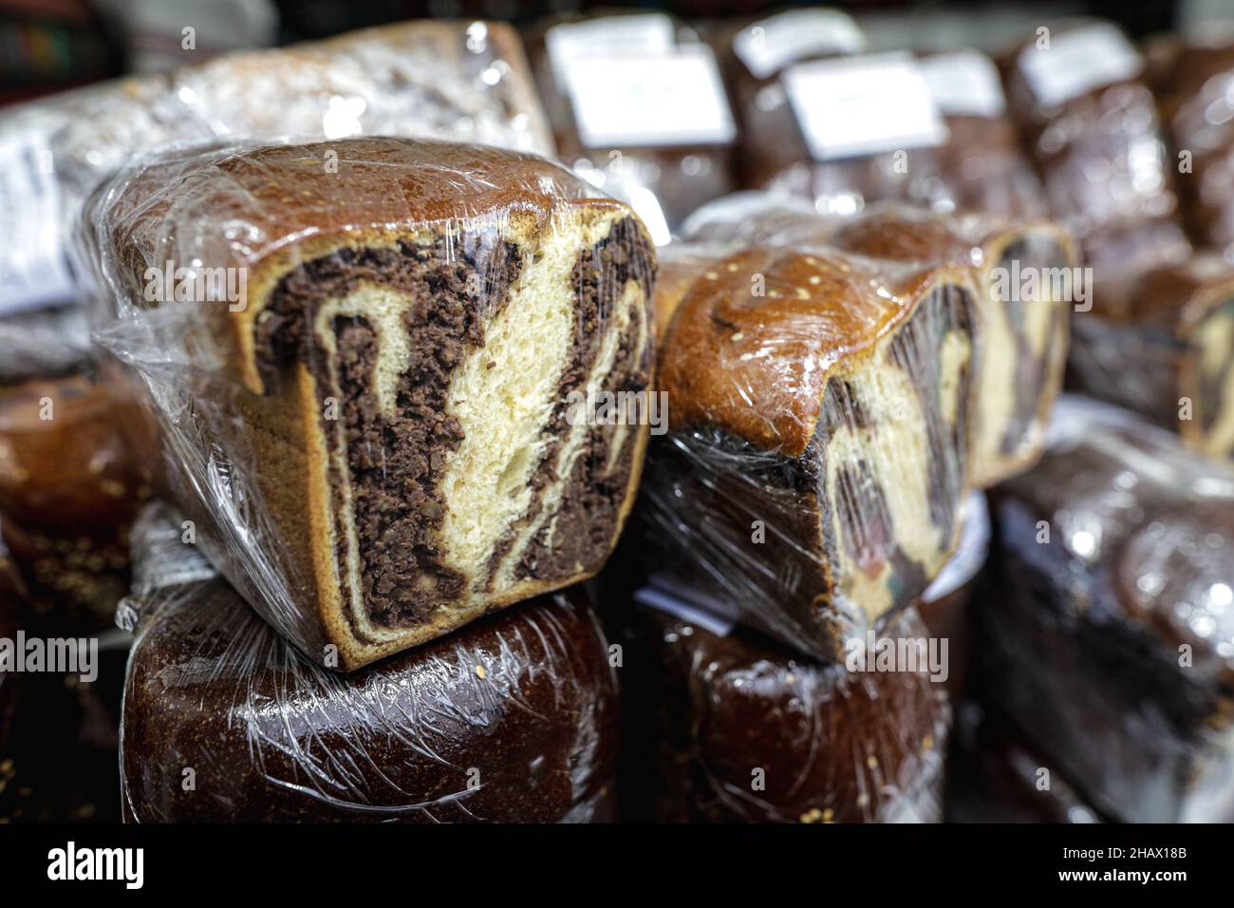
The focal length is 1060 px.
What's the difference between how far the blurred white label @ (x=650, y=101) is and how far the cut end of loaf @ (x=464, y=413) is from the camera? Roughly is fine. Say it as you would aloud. twenty-seven centimetres
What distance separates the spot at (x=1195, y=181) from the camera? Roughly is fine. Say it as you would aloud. sixty-two centimetres
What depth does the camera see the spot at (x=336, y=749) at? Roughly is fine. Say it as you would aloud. twenty-five centimetres
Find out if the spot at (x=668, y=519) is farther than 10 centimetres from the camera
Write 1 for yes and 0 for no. 1
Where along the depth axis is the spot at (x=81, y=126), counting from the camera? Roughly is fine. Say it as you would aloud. thirty-nine centimetres
